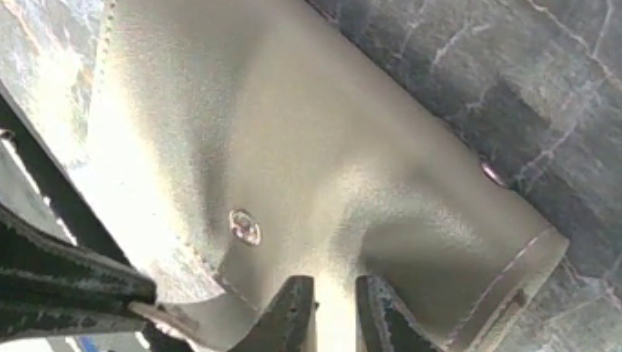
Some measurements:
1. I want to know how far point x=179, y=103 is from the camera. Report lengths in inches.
Maybe 6.5 inches.
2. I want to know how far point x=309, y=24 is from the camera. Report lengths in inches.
Maybe 5.6 inches.
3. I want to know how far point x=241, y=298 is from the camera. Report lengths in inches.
Maybe 7.1 inches.
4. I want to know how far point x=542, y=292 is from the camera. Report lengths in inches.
Maybe 5.4 inches.
